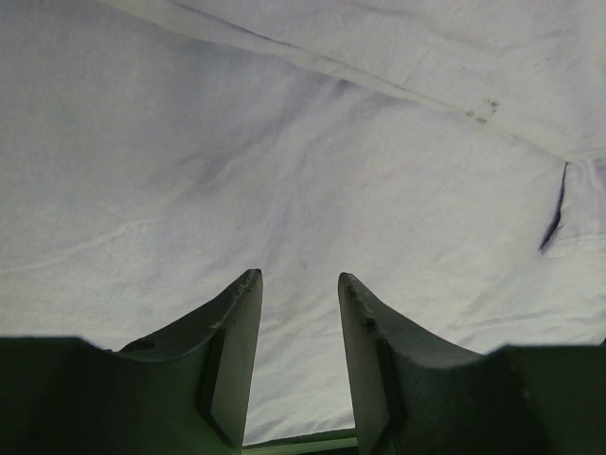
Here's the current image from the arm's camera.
lens-to-spot at (146,325) distance (centimetres):
20
distance camera to the spot at (260,337) (centimetres):
24
the spot at (289,345)–the spot at (397,158) distance (centimetres):
14
the spot at (289,345) minus the spot at (106,121) depth (centimetres):
10
the spot at (242,127) camera distance (centimetres):
18
